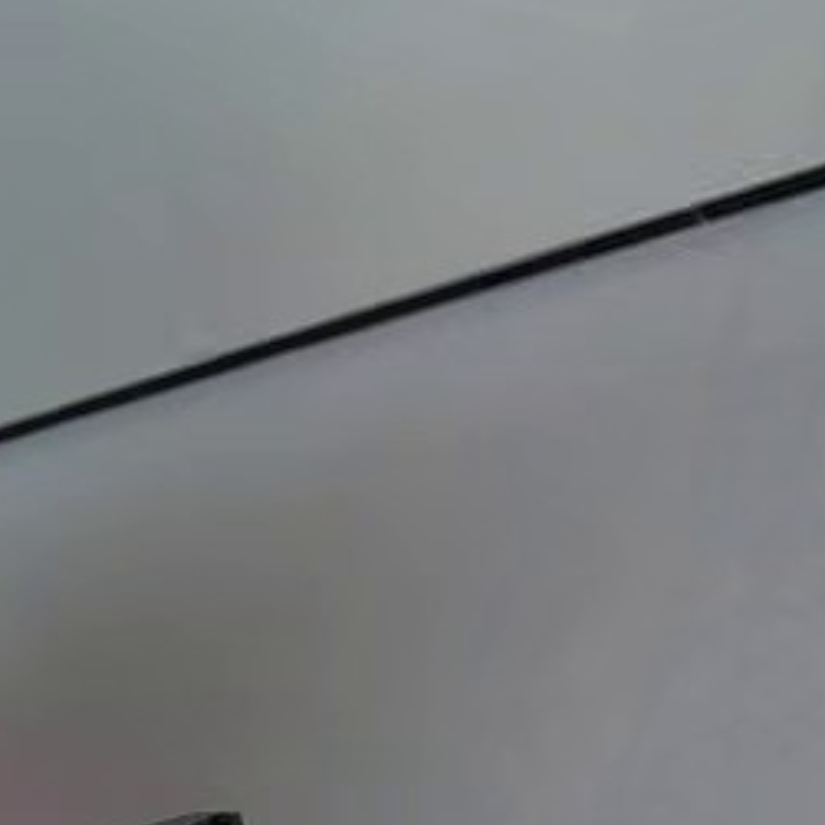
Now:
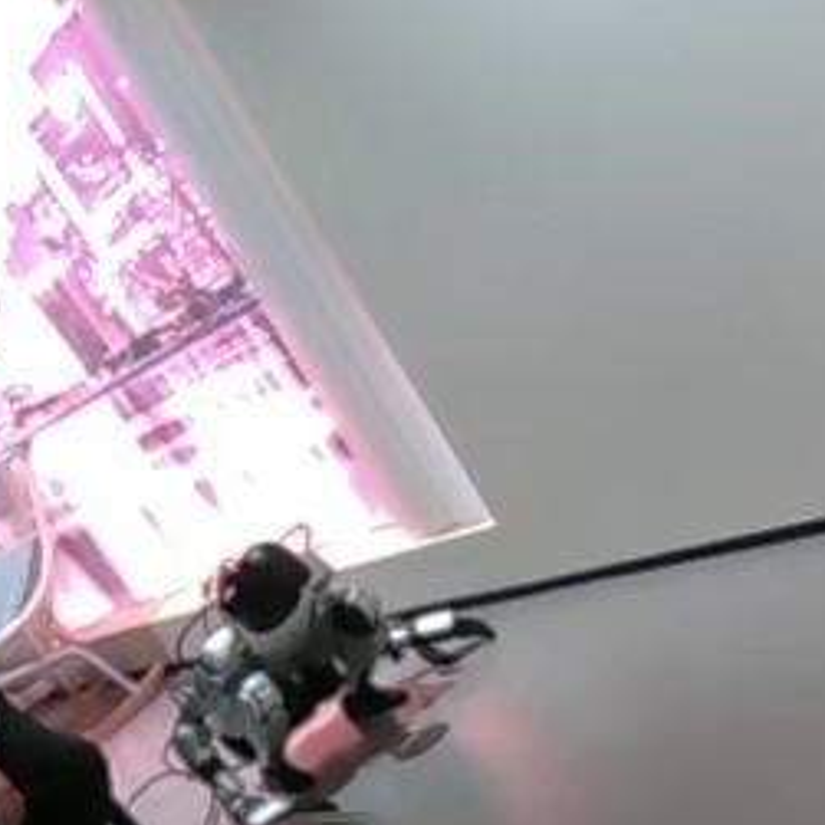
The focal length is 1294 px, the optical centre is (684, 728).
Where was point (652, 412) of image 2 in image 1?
out of view
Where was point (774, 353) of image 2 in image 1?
[115, 174]
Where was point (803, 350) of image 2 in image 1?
[148, 170]
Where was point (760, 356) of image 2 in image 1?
[100, 179]
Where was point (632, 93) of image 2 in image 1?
out of view
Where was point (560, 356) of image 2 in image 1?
out of view
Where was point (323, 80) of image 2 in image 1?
out of view
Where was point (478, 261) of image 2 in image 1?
out of view
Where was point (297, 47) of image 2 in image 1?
out of view
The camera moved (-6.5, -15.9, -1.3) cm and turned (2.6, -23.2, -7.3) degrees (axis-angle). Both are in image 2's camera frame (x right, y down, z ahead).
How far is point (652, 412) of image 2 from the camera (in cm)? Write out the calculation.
Match in image 1: out of view, so can't triangulate
Estimated depth ≈ 221.4 cm
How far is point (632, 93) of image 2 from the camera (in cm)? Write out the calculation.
Match in image 1: out of view, so can't triangulate
Estimated depth ≈ 181.8 cm
